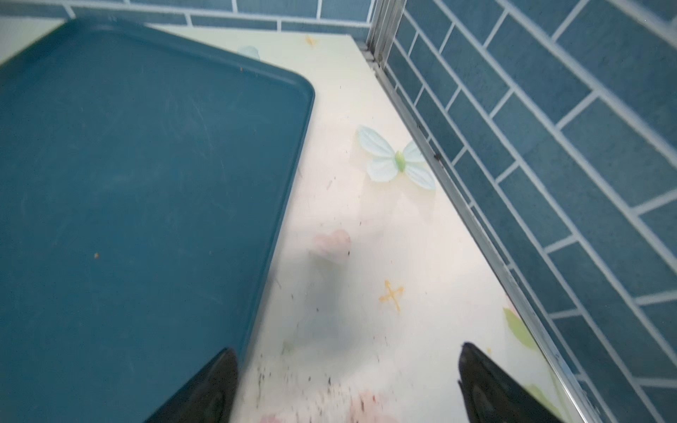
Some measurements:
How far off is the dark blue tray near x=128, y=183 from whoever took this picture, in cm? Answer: 19.7 cm
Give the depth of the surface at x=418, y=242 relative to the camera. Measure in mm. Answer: 247 mm
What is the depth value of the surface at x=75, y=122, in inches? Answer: 8.3 in
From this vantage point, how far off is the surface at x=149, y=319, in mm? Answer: 160 mm
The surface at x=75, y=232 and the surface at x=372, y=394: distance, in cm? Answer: 24.3 cm
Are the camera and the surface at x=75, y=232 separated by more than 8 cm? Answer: yes
